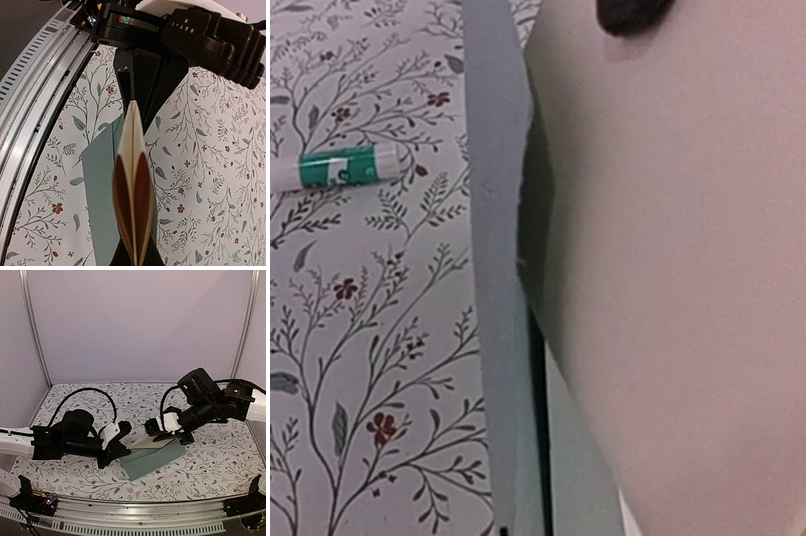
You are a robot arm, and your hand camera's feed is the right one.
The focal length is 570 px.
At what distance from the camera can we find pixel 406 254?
1.090ft

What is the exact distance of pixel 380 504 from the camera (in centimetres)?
24.6

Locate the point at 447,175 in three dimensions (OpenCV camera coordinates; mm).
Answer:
(-59, -61, 370)

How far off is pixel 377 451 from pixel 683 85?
24.5 cm

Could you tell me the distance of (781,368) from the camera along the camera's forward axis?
0.146ft

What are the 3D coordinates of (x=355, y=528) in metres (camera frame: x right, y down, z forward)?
(-0.084, 0.122, 0.238)

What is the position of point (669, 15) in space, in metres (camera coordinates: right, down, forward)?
(0.019, -0.035, 0.074)

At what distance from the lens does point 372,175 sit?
1.166ft

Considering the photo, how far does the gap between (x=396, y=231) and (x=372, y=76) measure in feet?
0.564

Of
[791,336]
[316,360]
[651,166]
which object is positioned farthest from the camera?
[316,360]

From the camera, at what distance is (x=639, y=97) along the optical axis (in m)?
0.075

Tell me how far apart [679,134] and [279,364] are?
278 millimetres

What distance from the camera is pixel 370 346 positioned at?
296 mm

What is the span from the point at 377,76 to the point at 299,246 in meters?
0.180

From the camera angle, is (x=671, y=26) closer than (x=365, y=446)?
Yes

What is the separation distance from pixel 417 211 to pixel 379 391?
0.404 feet

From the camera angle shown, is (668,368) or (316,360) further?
(316,360)

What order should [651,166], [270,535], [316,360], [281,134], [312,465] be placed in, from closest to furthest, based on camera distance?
[651,166]
[270,535]
[312,465]
[316,360]
[281,134]

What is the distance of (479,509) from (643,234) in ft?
0.719

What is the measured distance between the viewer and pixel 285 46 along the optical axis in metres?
0.466

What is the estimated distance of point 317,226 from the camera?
1.121 ft

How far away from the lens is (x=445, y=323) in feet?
1.008

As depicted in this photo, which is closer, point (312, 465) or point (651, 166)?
point (651, 166)
